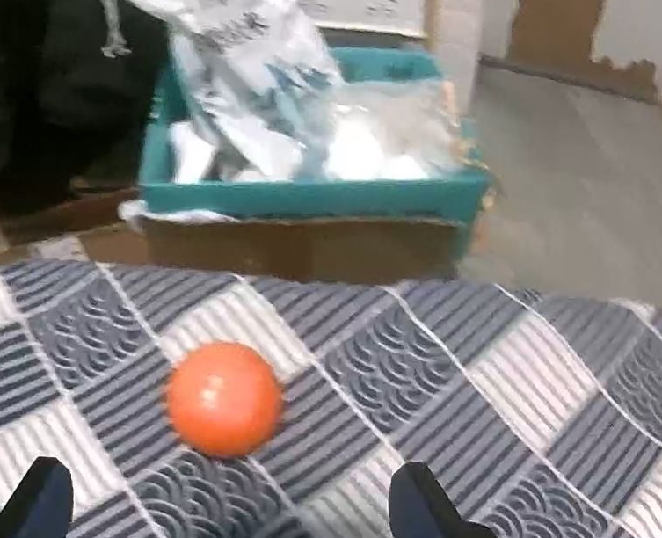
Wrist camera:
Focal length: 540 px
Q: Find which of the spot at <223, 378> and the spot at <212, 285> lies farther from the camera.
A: The spot at <212, 285>
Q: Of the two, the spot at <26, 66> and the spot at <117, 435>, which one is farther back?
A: The spot at <26, 66>
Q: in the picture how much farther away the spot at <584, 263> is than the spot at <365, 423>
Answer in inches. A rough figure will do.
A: 27 inches
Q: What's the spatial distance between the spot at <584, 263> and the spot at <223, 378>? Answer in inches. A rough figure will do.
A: 36 inches
